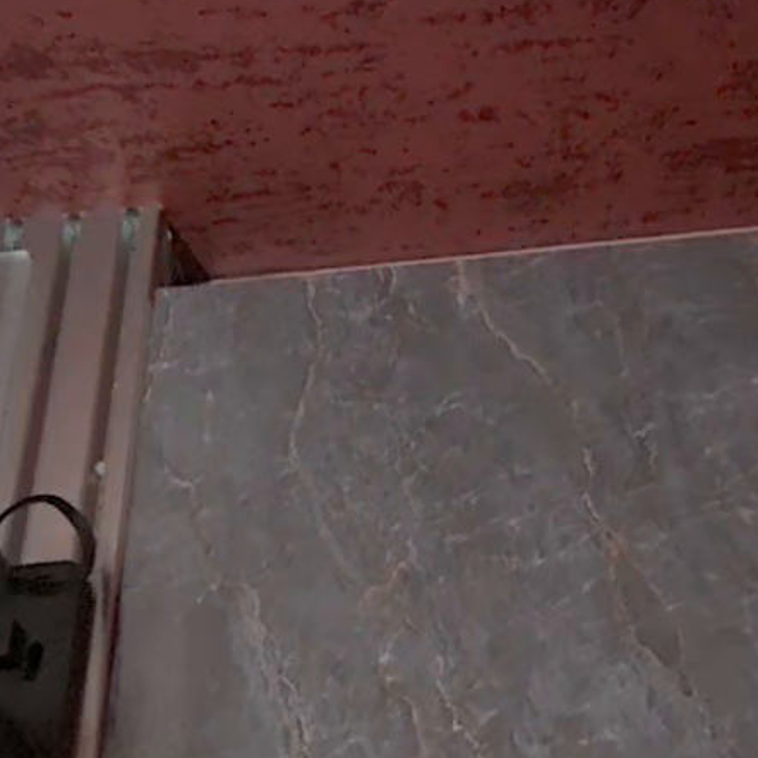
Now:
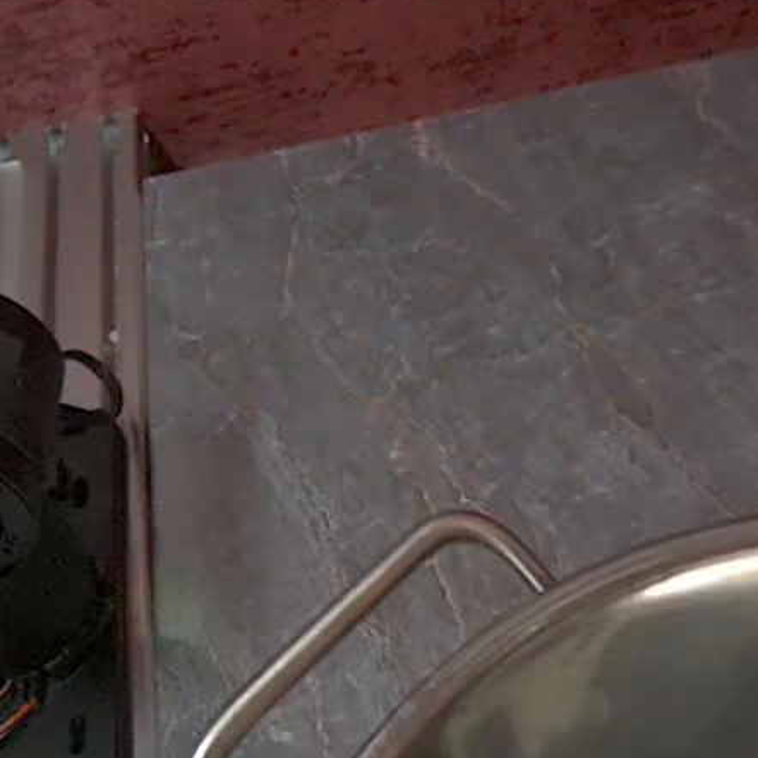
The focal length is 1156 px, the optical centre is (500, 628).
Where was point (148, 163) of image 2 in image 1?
[167, 265]
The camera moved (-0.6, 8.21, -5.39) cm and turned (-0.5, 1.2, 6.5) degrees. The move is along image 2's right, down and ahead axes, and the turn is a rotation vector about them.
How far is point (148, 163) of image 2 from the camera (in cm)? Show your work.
Same point in image 1: (167, 265)
Lens distortion: small, but non-square pixels can throw off triangulation
Estimated depth ≈ 64.0 cm
